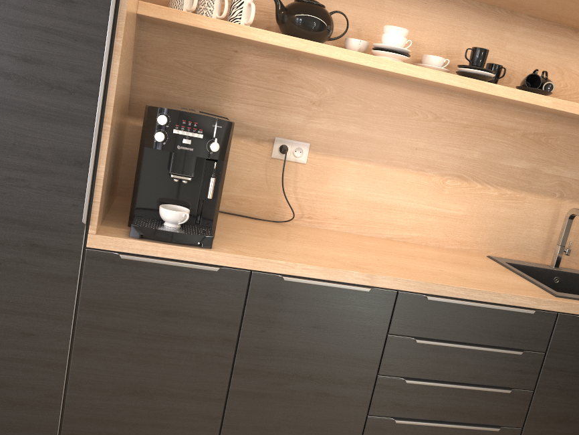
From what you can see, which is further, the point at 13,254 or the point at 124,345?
the point at 124,345

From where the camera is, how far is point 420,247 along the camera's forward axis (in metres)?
2.52

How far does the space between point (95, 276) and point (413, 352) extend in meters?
1.08

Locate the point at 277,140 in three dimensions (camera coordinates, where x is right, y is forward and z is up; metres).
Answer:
(-0.05, 2.37, 0.31)

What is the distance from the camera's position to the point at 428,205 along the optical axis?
2.56 meters

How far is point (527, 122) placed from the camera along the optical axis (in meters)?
2.55

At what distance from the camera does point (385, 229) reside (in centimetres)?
255

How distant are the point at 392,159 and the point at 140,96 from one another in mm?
1042

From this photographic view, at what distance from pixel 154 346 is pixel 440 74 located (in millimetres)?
1383

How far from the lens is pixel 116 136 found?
6.32 feet

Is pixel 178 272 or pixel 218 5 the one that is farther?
pixel 218 5

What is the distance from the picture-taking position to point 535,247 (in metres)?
2.70

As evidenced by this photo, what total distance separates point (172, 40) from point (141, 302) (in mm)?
1006

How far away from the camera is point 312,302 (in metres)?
1.92

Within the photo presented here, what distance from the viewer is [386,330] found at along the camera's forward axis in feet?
6.54

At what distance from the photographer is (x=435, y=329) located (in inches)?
79.8

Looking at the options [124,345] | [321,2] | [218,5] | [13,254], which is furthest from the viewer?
[321,2]

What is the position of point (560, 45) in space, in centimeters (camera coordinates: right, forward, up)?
(115, 250, 73)

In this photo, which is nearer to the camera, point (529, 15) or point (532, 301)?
point (532, 301)

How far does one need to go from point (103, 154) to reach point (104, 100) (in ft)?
0.51

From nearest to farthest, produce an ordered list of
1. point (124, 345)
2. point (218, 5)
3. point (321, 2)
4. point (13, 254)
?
point (13, 254) < point (124, 345) < point (218, 5) < point (321, 2)

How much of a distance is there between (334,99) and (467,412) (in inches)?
50.9

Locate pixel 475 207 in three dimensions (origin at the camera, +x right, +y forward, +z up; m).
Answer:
(0.82, 2.60, 0.04)
